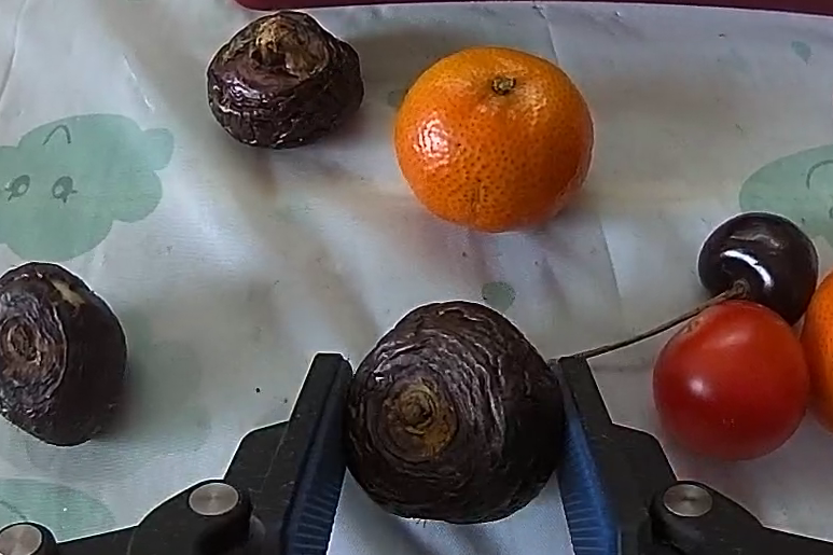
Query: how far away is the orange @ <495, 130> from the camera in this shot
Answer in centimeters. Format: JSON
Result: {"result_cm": 12.9}
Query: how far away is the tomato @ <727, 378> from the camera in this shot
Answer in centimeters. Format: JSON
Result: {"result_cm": 10.8}
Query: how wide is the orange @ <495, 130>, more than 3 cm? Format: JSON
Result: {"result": true}
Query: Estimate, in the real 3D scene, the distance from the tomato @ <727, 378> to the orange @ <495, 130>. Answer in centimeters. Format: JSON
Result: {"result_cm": 6.5}
